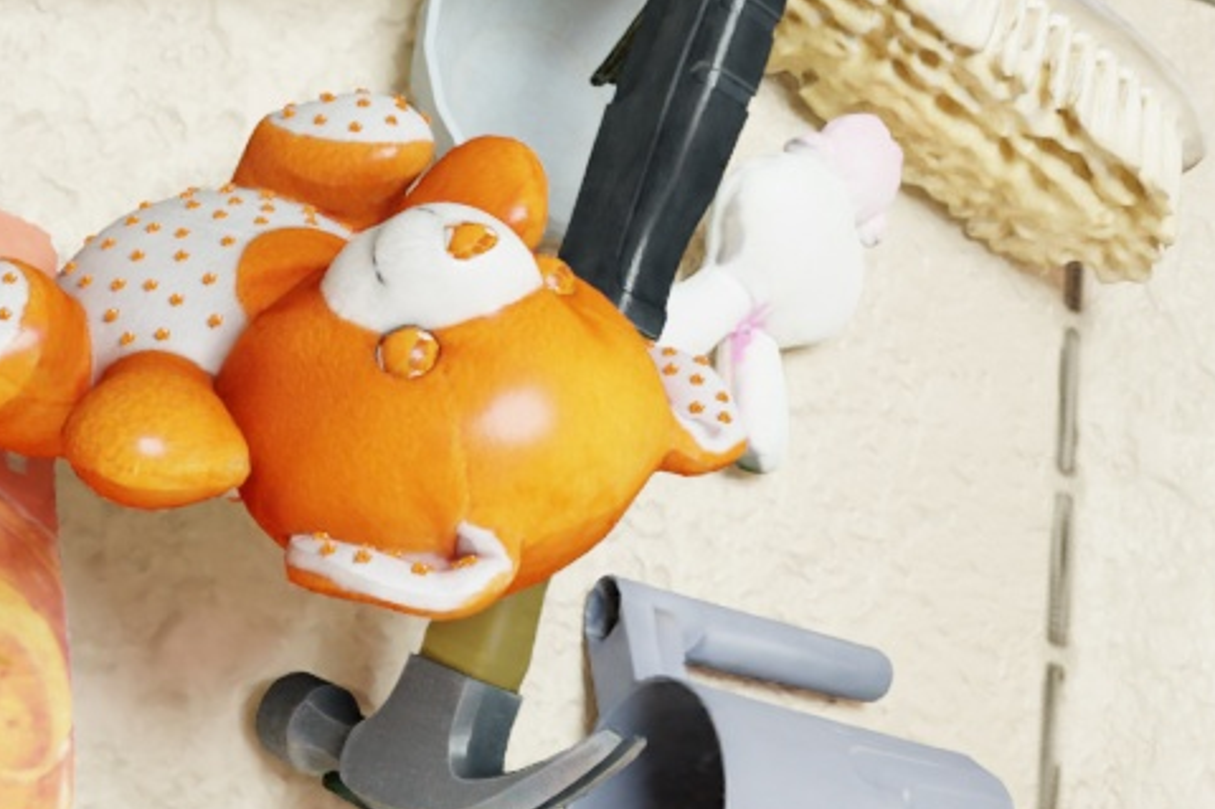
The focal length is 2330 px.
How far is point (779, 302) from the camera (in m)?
0.71
